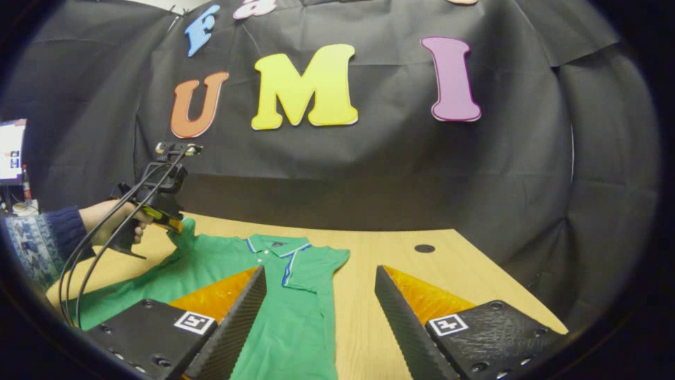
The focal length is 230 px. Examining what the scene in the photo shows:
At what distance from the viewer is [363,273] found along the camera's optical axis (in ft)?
1.42

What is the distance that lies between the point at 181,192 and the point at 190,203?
0.07m

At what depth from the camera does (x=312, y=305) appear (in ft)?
1.06

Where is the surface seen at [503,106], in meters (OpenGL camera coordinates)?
(0.505, 0.267, -0.487)

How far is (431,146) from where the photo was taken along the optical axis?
1.880ft

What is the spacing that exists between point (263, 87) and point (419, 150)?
22.11 inches

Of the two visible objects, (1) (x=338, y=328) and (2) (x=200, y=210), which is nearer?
(1) (x=338, y=328)

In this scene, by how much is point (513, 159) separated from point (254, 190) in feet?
2.70

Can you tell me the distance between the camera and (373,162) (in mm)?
614

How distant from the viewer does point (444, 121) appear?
0.54 meters

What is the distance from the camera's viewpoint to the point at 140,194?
0.27m

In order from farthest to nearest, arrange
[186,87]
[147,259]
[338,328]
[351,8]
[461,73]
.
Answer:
1. [186,87]
2. [351,8]
3. [461,73]
4. [147,259]
5. [338,328]

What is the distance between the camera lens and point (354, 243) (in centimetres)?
58.9

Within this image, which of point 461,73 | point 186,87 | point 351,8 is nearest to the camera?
point 461,73

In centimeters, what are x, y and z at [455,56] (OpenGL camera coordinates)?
(35.9, 43.1, -47.7)

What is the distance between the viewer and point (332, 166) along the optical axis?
0.64m

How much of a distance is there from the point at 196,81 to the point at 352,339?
3.592ft

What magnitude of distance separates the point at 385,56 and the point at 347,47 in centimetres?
13.1

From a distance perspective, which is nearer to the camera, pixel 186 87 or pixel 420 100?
pixel 420 100

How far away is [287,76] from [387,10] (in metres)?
0.48

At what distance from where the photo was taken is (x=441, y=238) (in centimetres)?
57.9

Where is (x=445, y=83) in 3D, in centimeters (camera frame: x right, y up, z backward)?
(31.1, 32.7, -50.7)
